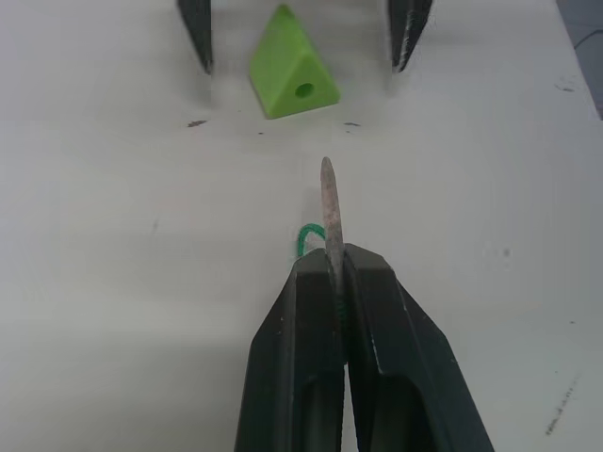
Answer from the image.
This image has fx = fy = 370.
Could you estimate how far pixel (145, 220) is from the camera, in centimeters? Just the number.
12.3

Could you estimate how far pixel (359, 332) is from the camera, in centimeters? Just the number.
6.6

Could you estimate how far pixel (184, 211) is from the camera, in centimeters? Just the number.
12.5

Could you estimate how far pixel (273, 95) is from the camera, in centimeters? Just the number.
14.4

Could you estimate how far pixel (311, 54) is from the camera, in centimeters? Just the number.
13.4

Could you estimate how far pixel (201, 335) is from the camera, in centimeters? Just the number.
10.1

